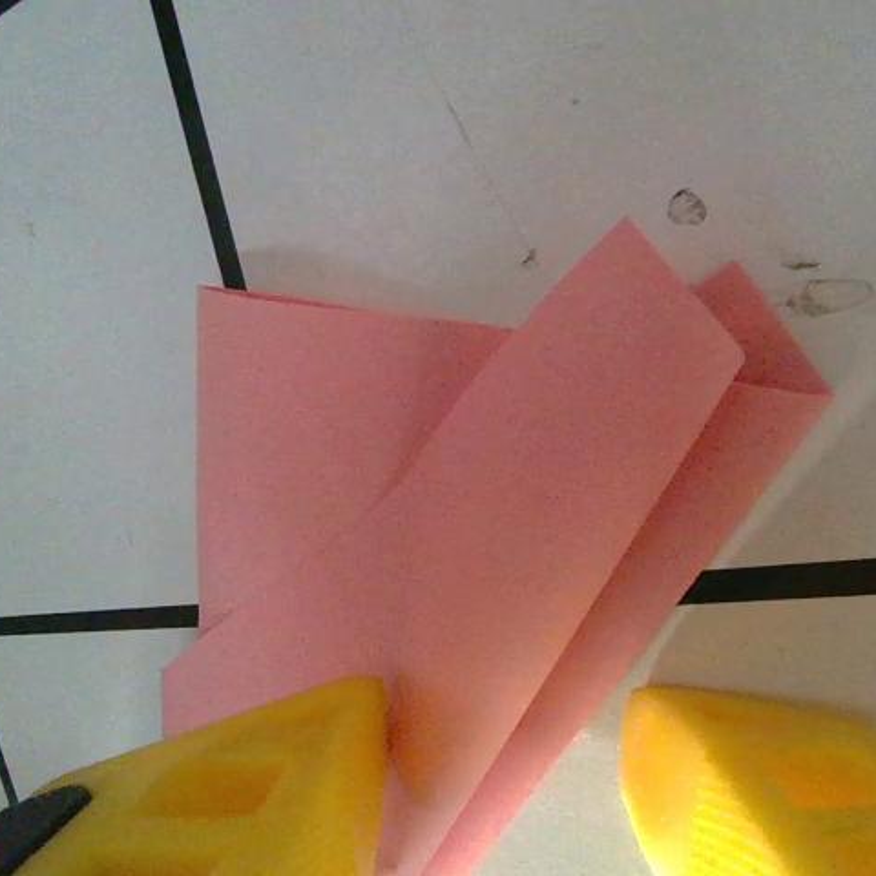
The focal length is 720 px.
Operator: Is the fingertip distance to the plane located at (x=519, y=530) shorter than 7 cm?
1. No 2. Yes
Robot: 2. Yes
